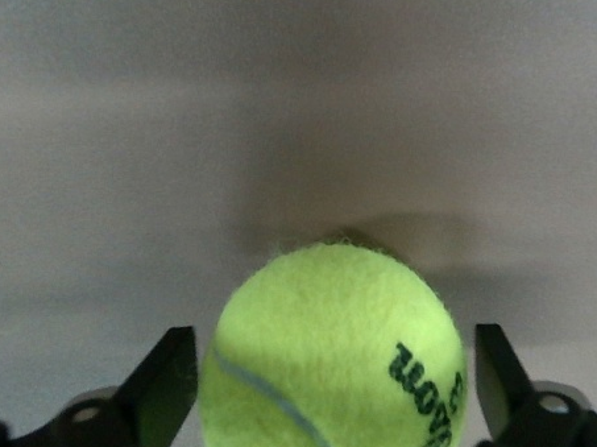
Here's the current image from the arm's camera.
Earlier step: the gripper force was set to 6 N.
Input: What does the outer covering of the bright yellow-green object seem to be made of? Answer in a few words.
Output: Fuzzy felt
Input: does the ball near (335,359) fall within 40 millimeters of gripper tips
(Y/N)
Output: N
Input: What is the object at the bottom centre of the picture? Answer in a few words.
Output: A tennis ball
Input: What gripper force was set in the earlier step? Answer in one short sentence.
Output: The gripper force was set to 6 N.
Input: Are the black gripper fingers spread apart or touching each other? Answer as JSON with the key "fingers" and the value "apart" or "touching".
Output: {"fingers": "apart"}
